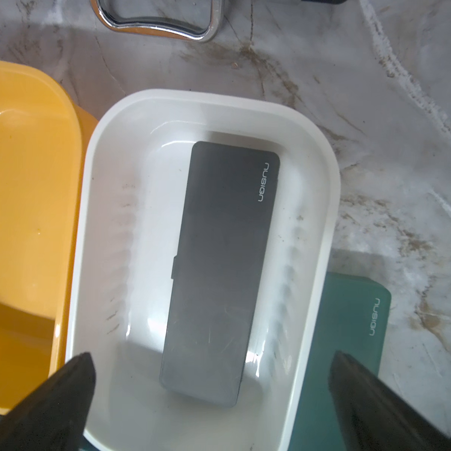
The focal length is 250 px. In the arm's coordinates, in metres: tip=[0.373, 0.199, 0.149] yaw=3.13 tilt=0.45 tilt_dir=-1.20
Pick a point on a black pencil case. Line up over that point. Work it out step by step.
Black pencil case: pixel (216, 265)
Spot straight below the gripper: (238, 286)
Offset right in the picture ≈ -0.017 m
Offset up in the picture ≈ 0.016 m
Picture right, in the arm's axes = (cos(yaw), sin(yaw)) = (cos(3.13), sin(3.13)) = (-1.000, 0.012)
Picture up, in the arm's axes = (-sin(yaw), cos(yaw)) = (-0.012, -1.000)
Move = offset right × picture right + offset up × picture up = -0.017 × (-1.000, 0.012) + 0.016 × (-0.012, -1.000) = (0.017, -0.016) m
Target = tip + move = (0.373, 0.199) + (0.017, -0.016) = (0.390, 0.183) m
Length of the move = √(0.017² + (-0.016)²) = 0.023 m
Lined up to begin with (within 0.02 m)? 0.023 ≥ 0.02, so no
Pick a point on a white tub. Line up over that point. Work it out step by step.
White tub: pixel (326, 155)
Spot straight below the gripper: (238, 286)
Offset right in the picture ≈ 0.052 m
Offset up in the picture ≈ 0.086 m
Picture right, in the arm's axes = (cos(yaw), sin(yaw)) = (cos(3.13), sin(3.13)) = (-1.000, 0.012)
Picture up, in the arm's axes = (-sin(yaw), cos(yaw)) = (-0.012, -1.000)
Move = offset right × picture right + offset up × picture up = 0.052 × (-1.000, 0.012) + 0.086 × (-0.012, -1.000) = (-0.053, -0.085) m
Target = tip + move = (0.373, 0.199) + (-0.053, -0.085) = (0.320, 0.114) m
Length of the move = √((-0.053)² + (-0.085)²) = 0.100 m
Lined up to begin with (within 0.02 m)? 0.100 ≥ 0.02, so no
